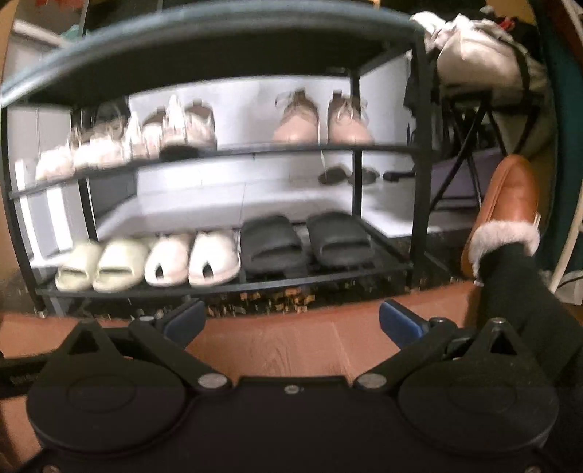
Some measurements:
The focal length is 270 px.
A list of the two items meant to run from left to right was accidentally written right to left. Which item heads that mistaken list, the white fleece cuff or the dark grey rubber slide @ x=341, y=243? the white fleece cuff
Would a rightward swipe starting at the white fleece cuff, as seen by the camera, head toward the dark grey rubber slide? no
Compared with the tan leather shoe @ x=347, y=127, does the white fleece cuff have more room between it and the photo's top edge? yes
